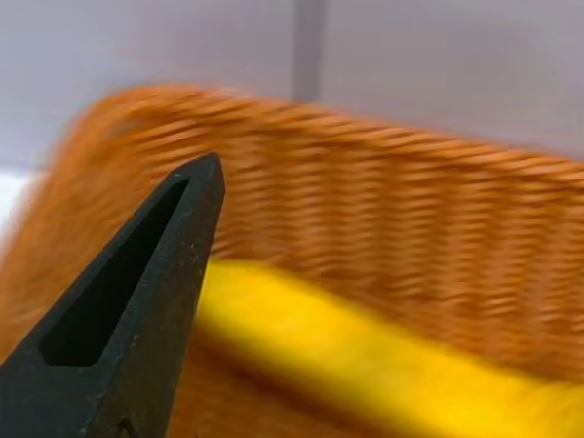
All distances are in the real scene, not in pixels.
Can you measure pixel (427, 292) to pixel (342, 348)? around 7.5 cm
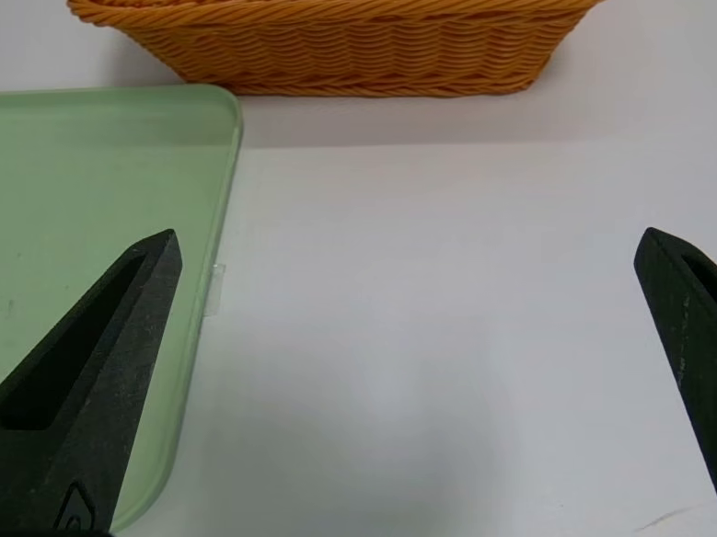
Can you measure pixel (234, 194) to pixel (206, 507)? around 17.1 cm
